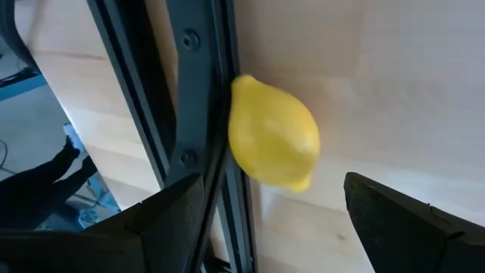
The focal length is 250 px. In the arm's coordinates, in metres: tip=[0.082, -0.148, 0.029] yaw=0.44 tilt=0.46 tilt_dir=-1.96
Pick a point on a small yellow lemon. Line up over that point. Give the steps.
Small yellow lemon: pixel (273, 142)
Where the gripper would land: (268, 178)
Error right in the picture ~ 0.000 m
Error up in the picture ~ 0.017 m
Picture right, in the arm's axes = (cos(yaw), sin(yaw)) = (cos(0.44), sin(0.44)) = (0.905, 0.426)
Picture up, in the arm's axes = (-sin(yaw), cos(yaw)) = (-0.426, 0.905)
Move = error right * picture right + error up * picture up = 0.000 * (0.905, 0.426) + 0.017 * (-0.426, 0.905) = (-0.007, 0.015) m
Target = tip + move = (0.082, -0.148) + (-0.007, 0.015) = (0.075, -0.133) m
Length of the move = sqrt((-0.007)**2 + 0.015**2) = 0.017 m
Lined up to begin with (within 0.02 m)? 0.017 < 0.02, so yes
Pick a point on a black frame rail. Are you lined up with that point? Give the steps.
Black frame rail: pixel (198, 114)
Where the gripper would land: (268, 178)
Error right in the picture ~ -0.033 m
Error up in the picture ~ 0.026 m
Picture right, in the arm's axes = (cos(yaw), sin(yaw)) = (cos(0.44), sin(0.44)) = (0.905, 0.426)
Picture up, in the arm's axes = (-sin(yaw), cos(yaw)) = (-0.426, 0.905)
Move = error right * picture right + error up * picture up = -0.033 * (0.905, 0.426) + 0.026 * (-0.426, 0.905) = (-0.041, 0.009) m
Target = tip + move = (0.082, -0.148) + (-0.041, 0.009) = (0.041, -0.139) m
Length of the move = sqrt((-0.041)**2 + 0.009**2) = 0.042 m
Lined up (within 0.02 m)? 0.042 >= 0.02, so no
